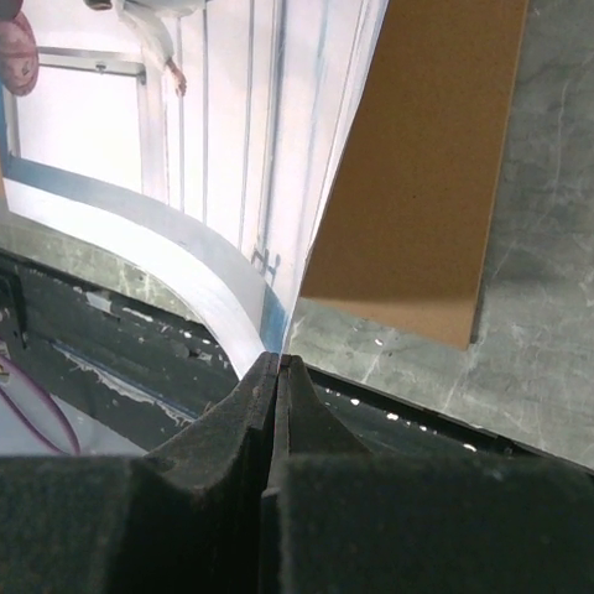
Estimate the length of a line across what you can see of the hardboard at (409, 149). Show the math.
Real size ~ 6.1 cm
Edge pixels: (351, 132), (498, 175)
Size in the image = sqrt((498 - 351)**2 + (175 - 132)**2) = 153 px
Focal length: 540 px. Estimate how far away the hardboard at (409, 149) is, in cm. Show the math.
Distance from the camera = focal length * real size / size in the image = 540 * 6.1 / 153 = 21.5 cm
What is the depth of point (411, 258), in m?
0.220
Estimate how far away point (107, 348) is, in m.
0.404
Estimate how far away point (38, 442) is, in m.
0.544
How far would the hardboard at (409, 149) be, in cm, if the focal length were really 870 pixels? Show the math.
Distance from the camera = focal length * real size / size in the image = 870 * 6.1 / 153 = 34.7 cm
